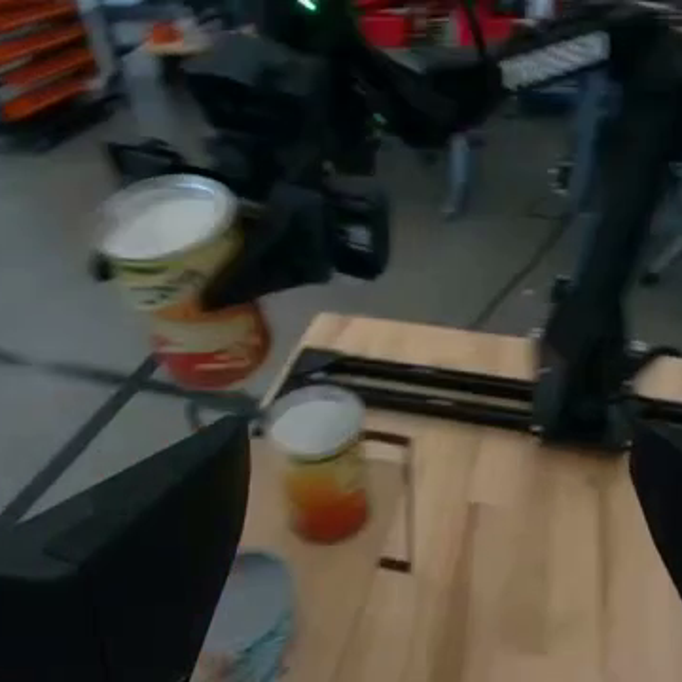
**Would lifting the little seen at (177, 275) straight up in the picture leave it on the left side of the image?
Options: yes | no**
yes

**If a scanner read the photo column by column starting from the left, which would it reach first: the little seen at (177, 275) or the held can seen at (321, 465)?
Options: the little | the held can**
the little

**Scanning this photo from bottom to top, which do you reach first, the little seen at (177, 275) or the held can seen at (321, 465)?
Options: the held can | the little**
the held can

